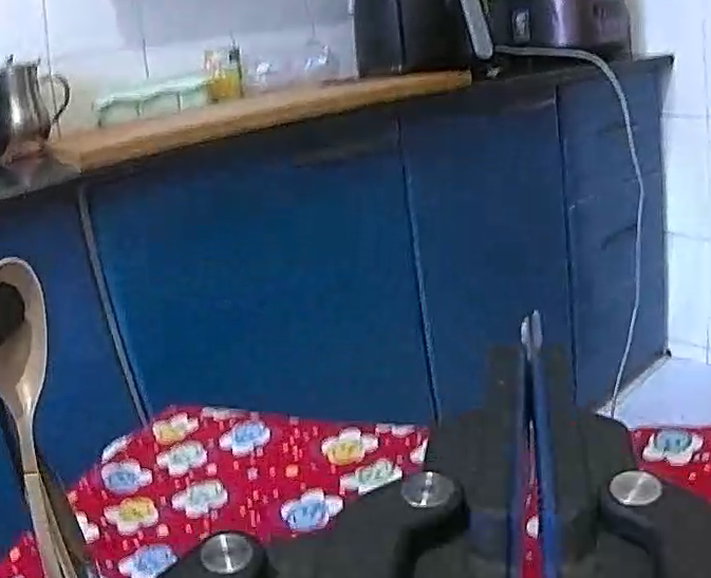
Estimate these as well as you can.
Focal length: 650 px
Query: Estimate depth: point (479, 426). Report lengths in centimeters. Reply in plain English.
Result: Seen from the camera, point (479, 426) lies at a depth of 9.8 cm.
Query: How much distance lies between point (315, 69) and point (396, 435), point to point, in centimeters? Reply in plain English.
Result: The segment joining point (315, 69) and point (396, 435) has a length of 79.1 cm.
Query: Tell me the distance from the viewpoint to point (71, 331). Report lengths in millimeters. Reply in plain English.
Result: From the viewpoint of this photo, point (71, 331) is 718 mm away.
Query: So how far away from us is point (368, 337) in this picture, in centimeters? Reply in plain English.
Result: Point (368, 337) lies at roughly 97.5 cm from the camera.
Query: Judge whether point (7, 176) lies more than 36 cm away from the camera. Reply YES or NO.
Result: YES
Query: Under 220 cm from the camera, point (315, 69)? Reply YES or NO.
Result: YES
